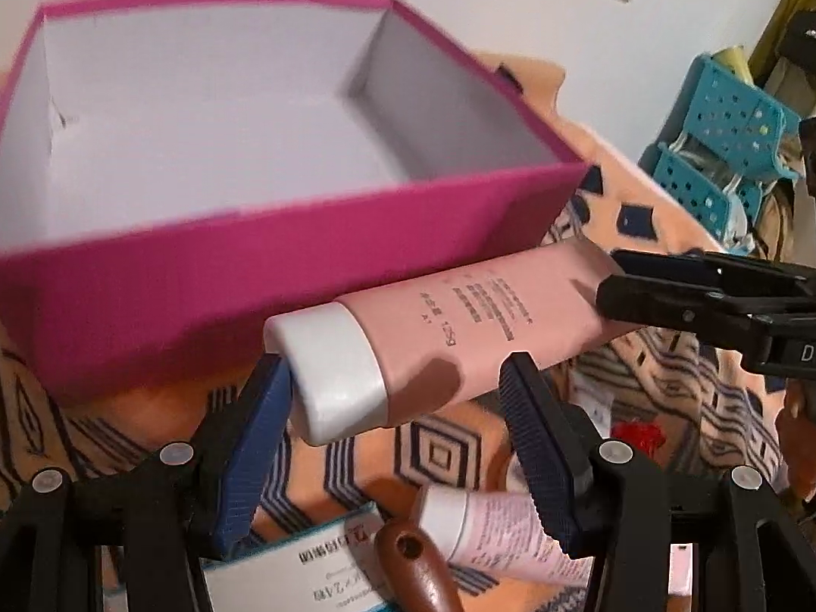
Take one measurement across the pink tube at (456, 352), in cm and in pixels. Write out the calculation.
Actual size ~ 4.4 cm
Edges: (433, 274), (470, 399)
Size in pixels = sqrt((470 - 433)**2 + (399 - 274)**2) = 130 px
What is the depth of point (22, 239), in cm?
16.9
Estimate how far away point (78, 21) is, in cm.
24.1
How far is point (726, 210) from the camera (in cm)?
75.7
